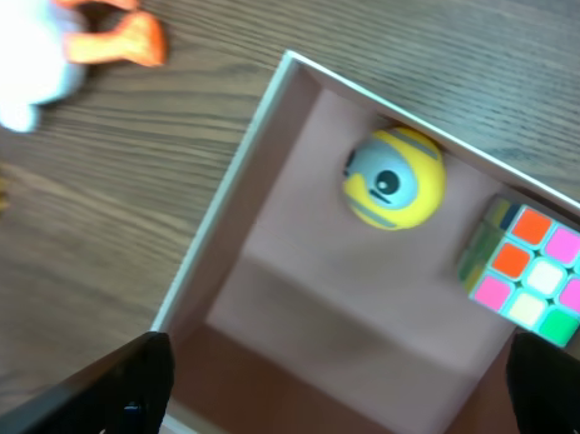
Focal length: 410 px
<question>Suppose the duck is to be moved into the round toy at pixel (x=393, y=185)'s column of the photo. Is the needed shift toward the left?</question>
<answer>no</answer>
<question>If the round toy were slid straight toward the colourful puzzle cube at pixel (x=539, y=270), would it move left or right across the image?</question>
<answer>right</answer>
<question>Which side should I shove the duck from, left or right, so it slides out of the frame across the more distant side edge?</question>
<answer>left</answer>
